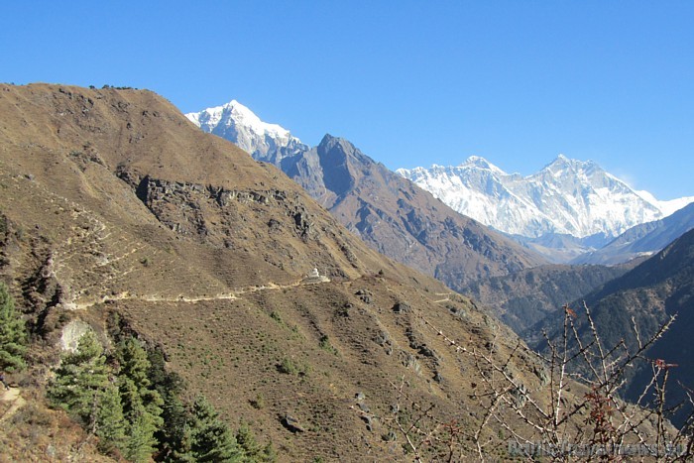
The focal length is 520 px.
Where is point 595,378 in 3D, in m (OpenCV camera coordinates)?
(3.81, 2.25, 7.99)

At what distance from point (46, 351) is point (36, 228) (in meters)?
19.3

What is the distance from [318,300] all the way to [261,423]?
32587 millimetres

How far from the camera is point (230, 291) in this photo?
229ft

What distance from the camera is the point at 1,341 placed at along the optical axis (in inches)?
1265

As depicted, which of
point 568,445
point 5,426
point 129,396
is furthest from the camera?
point 129,396

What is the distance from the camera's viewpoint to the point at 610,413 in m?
5.91

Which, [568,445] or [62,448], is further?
[62,448]

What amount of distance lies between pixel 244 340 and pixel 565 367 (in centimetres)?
5450

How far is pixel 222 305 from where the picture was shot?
6328cm

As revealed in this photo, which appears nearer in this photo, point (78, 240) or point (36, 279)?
point (36, 279)

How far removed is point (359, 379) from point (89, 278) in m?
31.2

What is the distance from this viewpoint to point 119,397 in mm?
33406

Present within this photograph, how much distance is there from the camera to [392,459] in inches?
1811

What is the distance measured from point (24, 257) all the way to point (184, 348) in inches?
685

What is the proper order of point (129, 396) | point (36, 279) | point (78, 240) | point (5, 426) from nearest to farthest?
point (5, 426) < point (129, 396) < point (36, 279) < point (78, 240)

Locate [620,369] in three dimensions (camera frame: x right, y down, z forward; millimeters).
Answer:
(3387, 1709, 6453)

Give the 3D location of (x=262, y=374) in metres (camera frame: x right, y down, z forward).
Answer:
(-8.88, 14.95, 54.50)

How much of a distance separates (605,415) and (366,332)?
66605 millimetres

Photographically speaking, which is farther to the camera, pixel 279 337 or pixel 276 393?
pixel 279 337

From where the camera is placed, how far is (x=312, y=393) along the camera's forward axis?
53.8 meters

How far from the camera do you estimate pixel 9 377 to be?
97.8 ft

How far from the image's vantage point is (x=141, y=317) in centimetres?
5169
